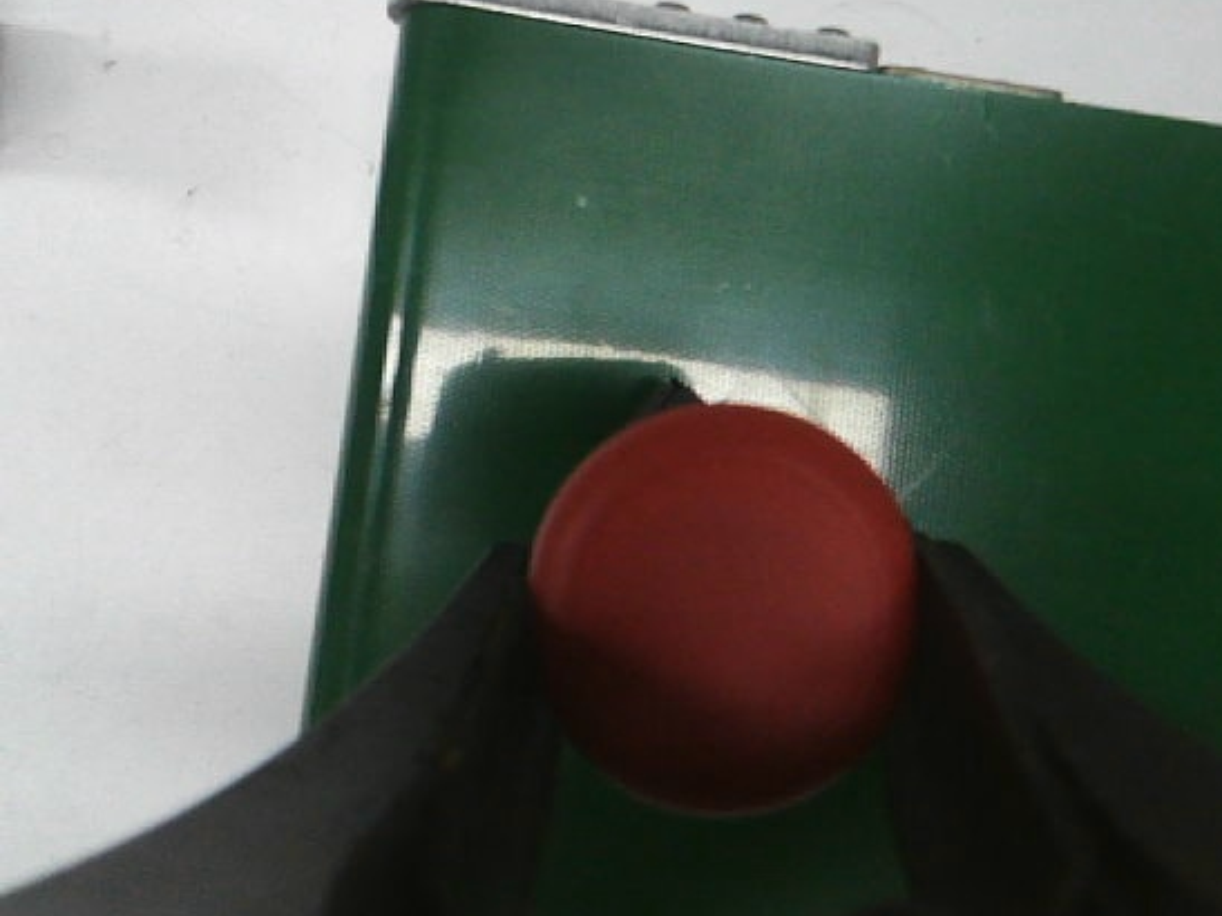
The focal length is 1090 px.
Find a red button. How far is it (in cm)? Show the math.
Pixel: (722, 559)
Endpoints: (696, 408), (761, 807)
Size in pixels = √((761 − 696)² + (807 − 408)²) = 404 px
Actual size ≈ 4.1 cm
Distance from the camera = focal length × actual size ÷ size in pixels = 1090 × 4.1 ÷ 404 = 11.1 cm
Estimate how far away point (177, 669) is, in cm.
23.6
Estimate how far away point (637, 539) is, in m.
0.110
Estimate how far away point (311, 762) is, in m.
0.077
